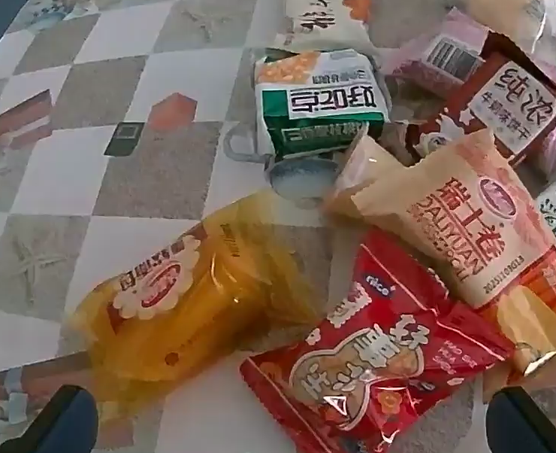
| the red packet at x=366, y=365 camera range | 14.5 cm |
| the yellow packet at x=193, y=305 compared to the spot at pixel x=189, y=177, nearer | the yellow packet at x=193, y=305 |
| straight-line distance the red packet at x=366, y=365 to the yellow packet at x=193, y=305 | 6.4 cm |
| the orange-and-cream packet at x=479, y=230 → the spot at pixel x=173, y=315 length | 11.5 cm |
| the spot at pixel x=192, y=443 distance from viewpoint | 17.9 cm |
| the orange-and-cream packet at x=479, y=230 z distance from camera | 15.5 cm |
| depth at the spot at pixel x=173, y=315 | 16.1 cm |
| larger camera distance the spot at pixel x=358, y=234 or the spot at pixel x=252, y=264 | the spot at pixel x=358, y=234 |
